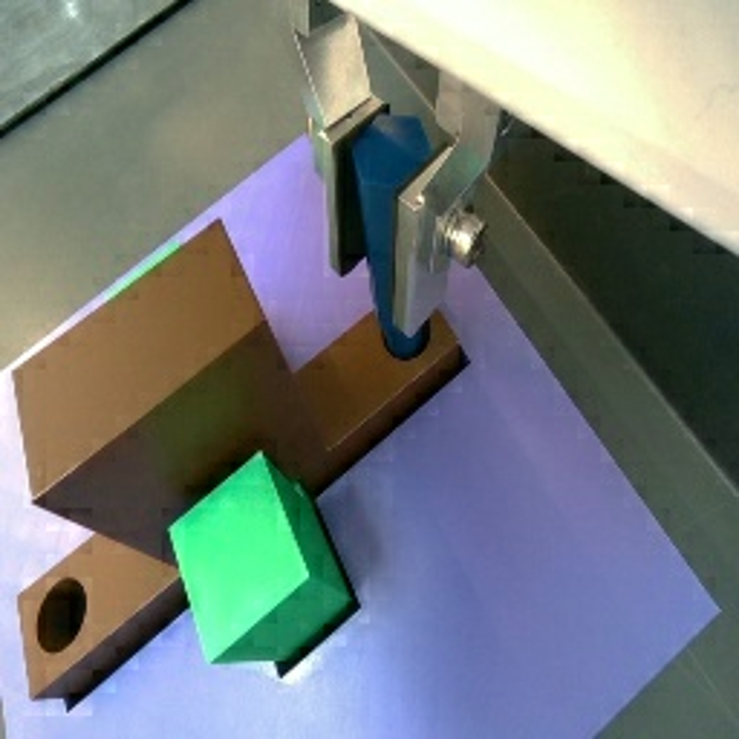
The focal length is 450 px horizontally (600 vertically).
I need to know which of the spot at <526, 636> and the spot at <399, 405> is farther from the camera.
The spot at <399, 405>

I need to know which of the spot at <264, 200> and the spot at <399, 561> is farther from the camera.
The spot at <264, 200>

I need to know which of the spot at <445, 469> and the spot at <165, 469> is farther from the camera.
The spot at <445, 469>

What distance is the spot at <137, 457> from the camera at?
10.9 cm

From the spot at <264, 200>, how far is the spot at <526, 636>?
18.5 cm

